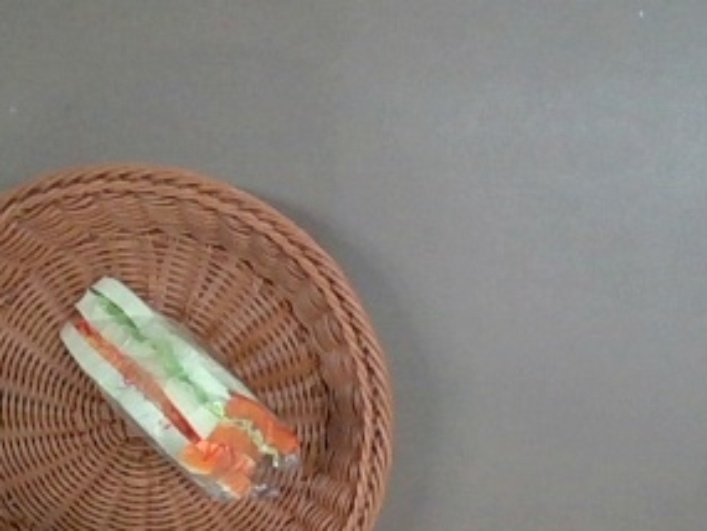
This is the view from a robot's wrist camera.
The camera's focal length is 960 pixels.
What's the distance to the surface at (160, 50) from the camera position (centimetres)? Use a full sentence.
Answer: The distance from the camera to the surface at (160, 50) is 58.7 cm.
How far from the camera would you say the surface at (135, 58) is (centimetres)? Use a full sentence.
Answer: Looking through the camera, the surface at (135, 58) is about 58.7 cm away.
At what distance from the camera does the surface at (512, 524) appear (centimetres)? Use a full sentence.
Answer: The surface at (512, 524) sits 59.6 cm from the camera.
